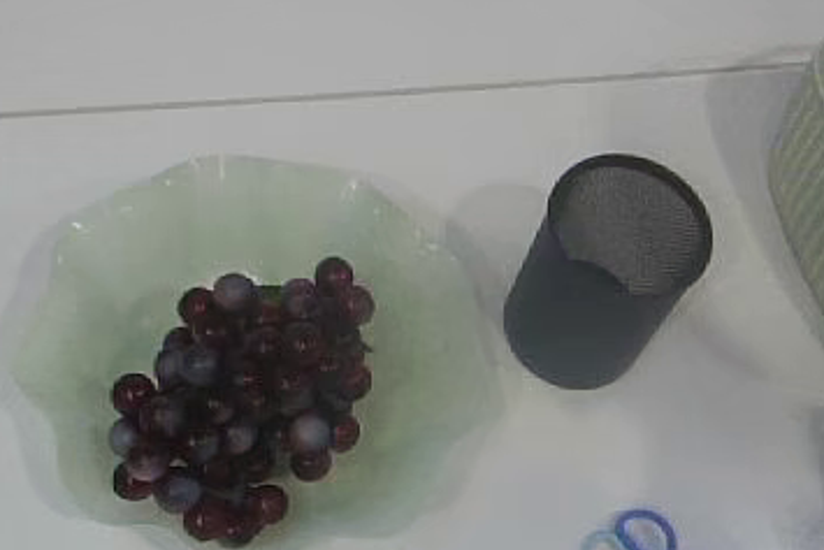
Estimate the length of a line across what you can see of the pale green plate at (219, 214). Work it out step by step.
Physical span ≈ 21.2 cm
Edges: (52, 426), (469, 288)
Apparent span = √((469 - 52)² + (426 - 288)²) = 439 px
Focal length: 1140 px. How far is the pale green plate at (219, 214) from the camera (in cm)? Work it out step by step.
Depth = focal length · physical span / apparent span = 1140 · 21.2 / 439 = 55.1 cm
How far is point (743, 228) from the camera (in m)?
0.70
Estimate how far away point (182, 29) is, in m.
0.68
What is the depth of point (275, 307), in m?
0.51
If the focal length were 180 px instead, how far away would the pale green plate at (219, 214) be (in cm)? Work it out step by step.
Depth = focal length · physical span / apparent span = 180 · 21.2 / 439 = 8.7 cm
